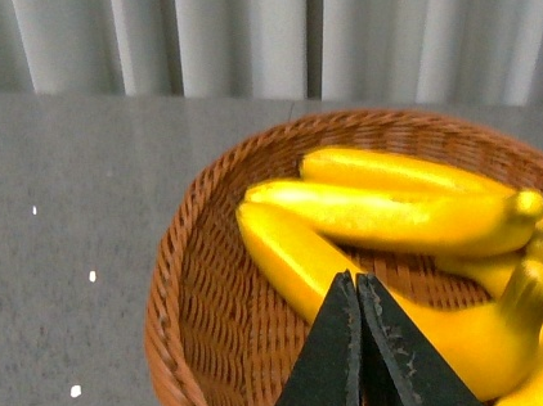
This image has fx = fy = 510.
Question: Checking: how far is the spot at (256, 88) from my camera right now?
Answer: 66.7 cm

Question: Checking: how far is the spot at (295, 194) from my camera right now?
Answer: 34.8 cm

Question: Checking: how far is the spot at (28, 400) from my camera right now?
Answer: 28.3 cm

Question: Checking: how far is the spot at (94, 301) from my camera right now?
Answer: 34.1 cm

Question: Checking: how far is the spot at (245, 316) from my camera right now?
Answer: 30.8 cm

